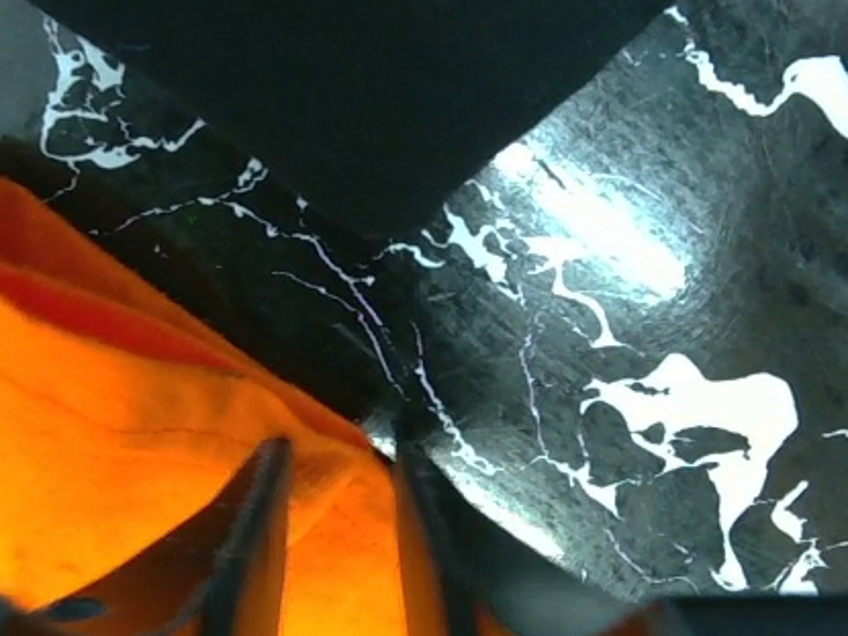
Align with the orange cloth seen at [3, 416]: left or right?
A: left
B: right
A
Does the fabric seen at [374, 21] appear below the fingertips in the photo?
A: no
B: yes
A
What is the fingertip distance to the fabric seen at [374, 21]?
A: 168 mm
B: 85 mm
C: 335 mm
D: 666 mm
B
